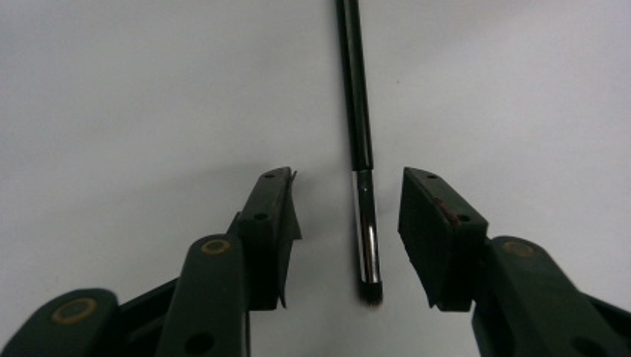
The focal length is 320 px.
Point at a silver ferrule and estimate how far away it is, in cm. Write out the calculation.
Location: (362, 176)
Edge pixels: (361, 172), (372, 281)
Size in pixels = sqrt((372 - 361)**2 + (281 - 172)**2) = 110 px
True size ~ 4.0 cm
Distance from the camera = focal length * true size / size in pixels = 320 * 4.0 / 110 = 11.6 cm
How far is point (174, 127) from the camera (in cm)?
10.6
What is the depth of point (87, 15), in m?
0.098
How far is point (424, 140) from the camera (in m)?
0.119
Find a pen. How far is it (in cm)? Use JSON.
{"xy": [365, 197], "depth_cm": 11.4}
